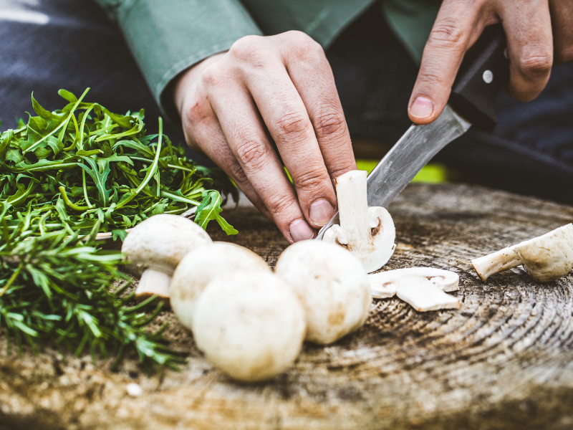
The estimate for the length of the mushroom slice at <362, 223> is 0.054 m.
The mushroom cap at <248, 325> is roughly 0.042 m across.
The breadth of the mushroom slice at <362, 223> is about 0.038 m.
